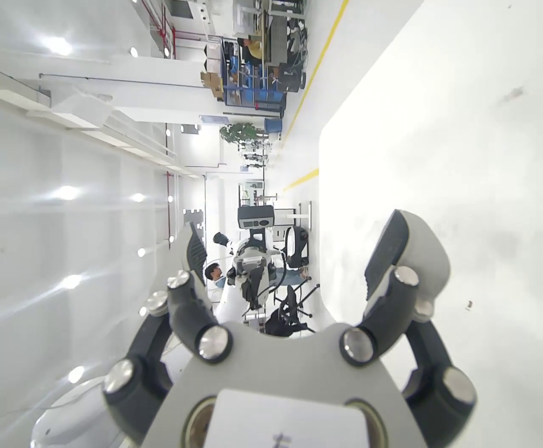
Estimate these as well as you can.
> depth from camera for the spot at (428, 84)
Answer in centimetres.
Roughly 25cm.
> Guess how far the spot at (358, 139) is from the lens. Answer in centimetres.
Looks like 42cm.
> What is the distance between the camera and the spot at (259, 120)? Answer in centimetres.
It's about 544cm away.
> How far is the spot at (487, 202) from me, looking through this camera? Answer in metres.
The camera is 0.19m from the spot at (487, 202).
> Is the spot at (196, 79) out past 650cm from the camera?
No.
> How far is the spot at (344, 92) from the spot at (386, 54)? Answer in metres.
Close to 1.87m.
